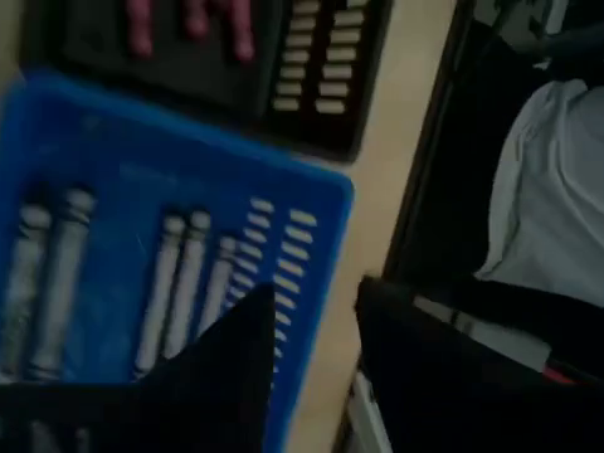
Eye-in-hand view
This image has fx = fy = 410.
1. Which is closer: the spot at <510, 361>, the spot at <312, 327>?
spot at <510, 361>
2. If I'm looking through this camera, how far away is the spot at <595, 118>? [inches] Just the number.
24.1
3. Which object has the greater depth, the spot at <529, 256> or the spot at <263, 240>?
spot at <529, 256>
